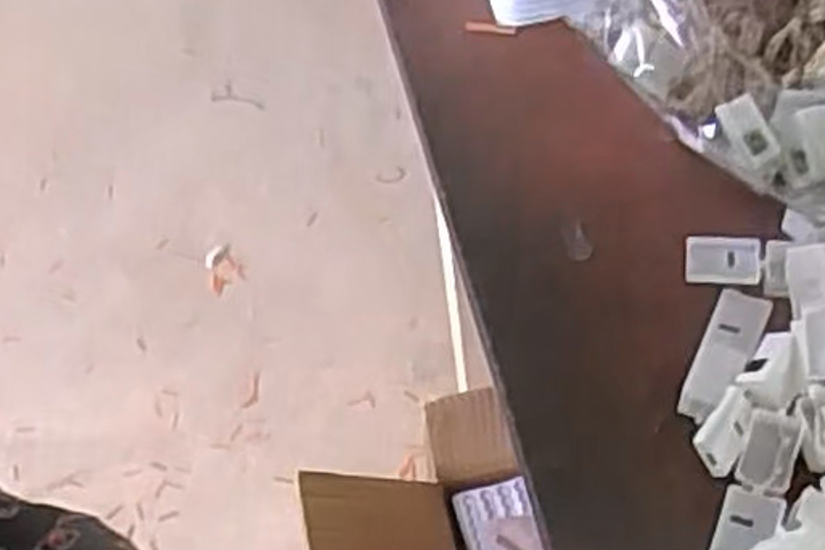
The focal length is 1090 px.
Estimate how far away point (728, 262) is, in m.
0.408
